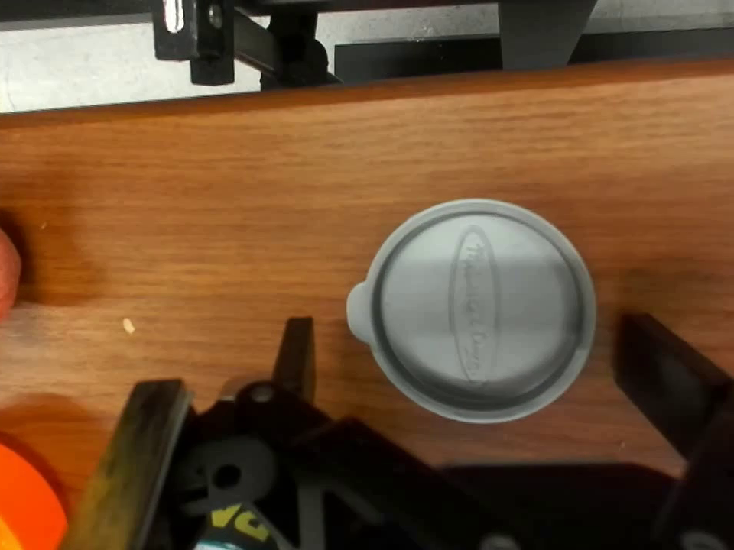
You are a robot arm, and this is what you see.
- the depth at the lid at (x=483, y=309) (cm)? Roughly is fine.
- 16 centimetres from the camera.
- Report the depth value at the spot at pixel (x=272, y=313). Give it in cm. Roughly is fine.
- Roughly 19 centimetres from the viewpoint.
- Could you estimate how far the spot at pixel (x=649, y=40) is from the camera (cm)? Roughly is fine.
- Around 71 centimetres.
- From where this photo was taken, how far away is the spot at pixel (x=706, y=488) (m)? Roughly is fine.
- The camera is 0.08 metres from the spot at pixel (x=706, y=488).
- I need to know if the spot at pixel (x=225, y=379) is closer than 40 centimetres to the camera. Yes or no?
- yes
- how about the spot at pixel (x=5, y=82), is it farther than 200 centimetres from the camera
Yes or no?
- no
